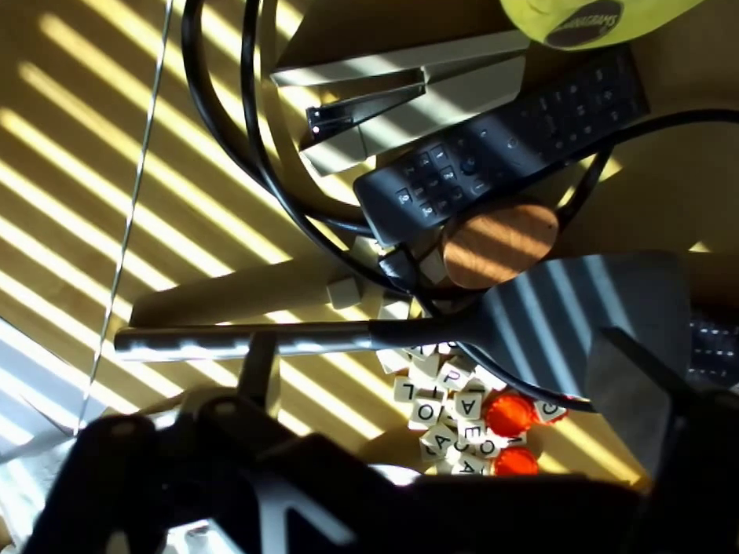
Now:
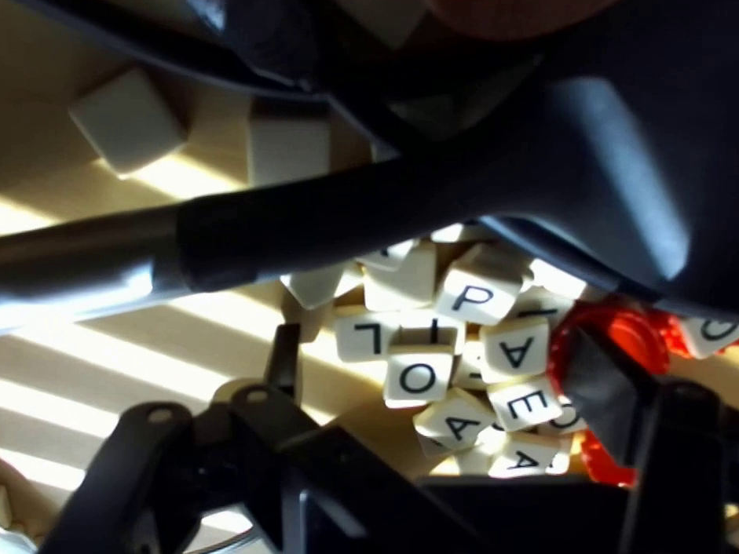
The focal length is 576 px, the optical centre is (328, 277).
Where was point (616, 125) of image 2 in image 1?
[503, 318]
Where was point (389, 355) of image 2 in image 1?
[415, 400]
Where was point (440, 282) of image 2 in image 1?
[440, 369]
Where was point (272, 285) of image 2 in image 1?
[373, 361]
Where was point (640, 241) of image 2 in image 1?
[511, 359]
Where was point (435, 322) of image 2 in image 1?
[435, 388]
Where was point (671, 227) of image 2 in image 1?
[520, 355]
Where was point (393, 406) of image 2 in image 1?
[412, 428]
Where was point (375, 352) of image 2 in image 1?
[409, 398]
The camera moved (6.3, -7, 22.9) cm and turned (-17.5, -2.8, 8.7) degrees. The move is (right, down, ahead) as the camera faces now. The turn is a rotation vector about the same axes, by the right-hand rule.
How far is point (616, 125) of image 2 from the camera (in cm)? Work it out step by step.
Same point in image 1: (503, 318)
Lens distortion: small
Corrected for the turn = (503, 318) rotated by (17.5, 2.8, -8.7) degrees = (531, 108)
Shift in x = 531 - 616 = -85 px
Pixels from centre = 531 - 328 = 203 px
Depth = (focal length × move right - pixels from centre × move ahead) / shift = (576 × 6.3 - 203 × 22.9) / (-85) = (3628.8 - 4648.7) / (-85) = -1019.9 / (-85) = 12.0 cm
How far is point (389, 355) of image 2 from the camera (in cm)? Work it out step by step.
Same point in image 1: (415, 400)
Lens distortion: small
Corrected for the turn = (415, 400) rotated by (17.5, 2.8, -8.7) degrees = (447, 206)
Shift in y = 206 - 355 = -149 px
Pixels from centre = 206 - 277 = -71 px
Depth = (focal length × move down - pixels from centre × move ahead) / shift = (576 × (-7) - (-71) × 22.9) / (-149) = (-4032 - (-1625.9)) / (-149) = -2406.1 / (-149) = 16.1 cm
